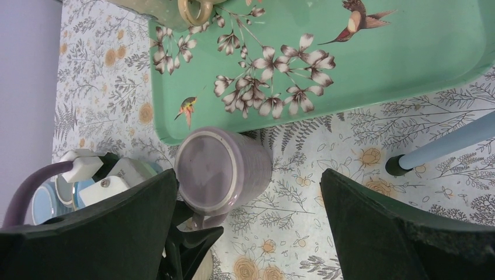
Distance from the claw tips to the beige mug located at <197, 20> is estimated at 28.1 cm.
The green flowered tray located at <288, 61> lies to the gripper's right.
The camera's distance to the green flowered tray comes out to 32.7 cm.
